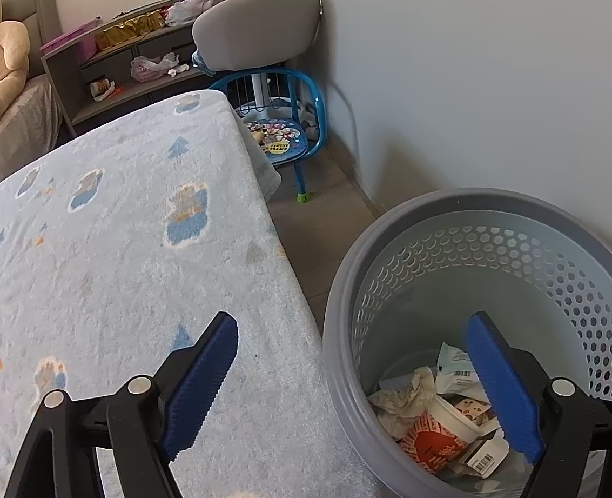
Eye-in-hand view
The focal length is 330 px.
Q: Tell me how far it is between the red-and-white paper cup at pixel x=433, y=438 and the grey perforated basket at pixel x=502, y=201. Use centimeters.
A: That's roughly 23.7 cm.
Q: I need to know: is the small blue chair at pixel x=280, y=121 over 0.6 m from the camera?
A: yes
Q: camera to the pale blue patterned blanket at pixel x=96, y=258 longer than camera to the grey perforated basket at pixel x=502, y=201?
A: yes
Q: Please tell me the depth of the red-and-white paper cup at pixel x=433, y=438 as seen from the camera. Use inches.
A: Roughly 10.7 in from the viewpoint.
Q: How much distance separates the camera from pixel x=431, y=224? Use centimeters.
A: I'd estimate 26.4 cm.
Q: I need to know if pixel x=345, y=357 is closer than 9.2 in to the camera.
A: yes
